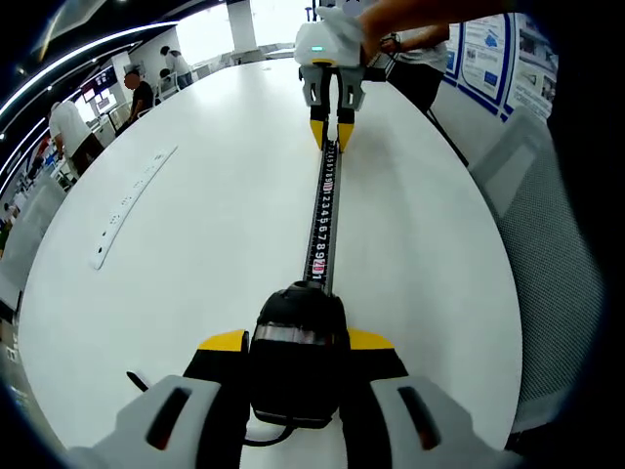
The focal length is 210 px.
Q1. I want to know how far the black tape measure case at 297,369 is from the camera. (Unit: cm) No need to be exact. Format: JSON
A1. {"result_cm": 7}

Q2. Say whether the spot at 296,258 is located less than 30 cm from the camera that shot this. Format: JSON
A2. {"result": true}

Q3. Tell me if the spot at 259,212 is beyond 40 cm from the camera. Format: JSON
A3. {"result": false}

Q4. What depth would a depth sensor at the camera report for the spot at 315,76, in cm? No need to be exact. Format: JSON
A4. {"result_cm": 22}

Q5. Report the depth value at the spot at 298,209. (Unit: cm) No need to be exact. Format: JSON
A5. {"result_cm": 23}

